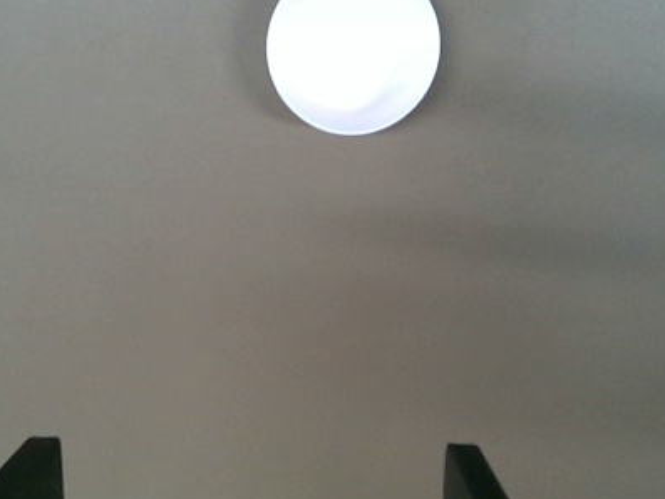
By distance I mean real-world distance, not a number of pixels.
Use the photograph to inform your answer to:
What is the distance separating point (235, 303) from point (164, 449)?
171 mm

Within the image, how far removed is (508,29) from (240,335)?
1.083ft

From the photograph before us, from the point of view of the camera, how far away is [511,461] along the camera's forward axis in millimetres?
621

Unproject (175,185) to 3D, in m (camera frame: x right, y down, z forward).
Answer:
(-0.128, -0.052, 0.519)

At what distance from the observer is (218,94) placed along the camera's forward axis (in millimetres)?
495

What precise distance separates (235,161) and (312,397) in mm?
227

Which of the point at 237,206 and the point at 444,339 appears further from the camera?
the point at 444,339

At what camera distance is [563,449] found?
0.617m

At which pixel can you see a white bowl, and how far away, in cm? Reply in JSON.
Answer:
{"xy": [352, 46], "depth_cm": 48.0}

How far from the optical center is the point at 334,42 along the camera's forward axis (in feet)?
1.571

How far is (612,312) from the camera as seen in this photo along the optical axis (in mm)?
567

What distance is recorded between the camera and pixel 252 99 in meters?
0.498

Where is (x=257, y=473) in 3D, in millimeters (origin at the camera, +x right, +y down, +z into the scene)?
(-73, 214, 623)

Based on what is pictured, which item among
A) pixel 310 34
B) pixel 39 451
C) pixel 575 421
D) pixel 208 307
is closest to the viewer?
pixel 39 451

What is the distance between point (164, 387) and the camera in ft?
1.926

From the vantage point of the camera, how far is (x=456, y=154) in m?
0.517

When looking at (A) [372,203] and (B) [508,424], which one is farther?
(B) [508,424]

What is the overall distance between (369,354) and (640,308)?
23.4 cm
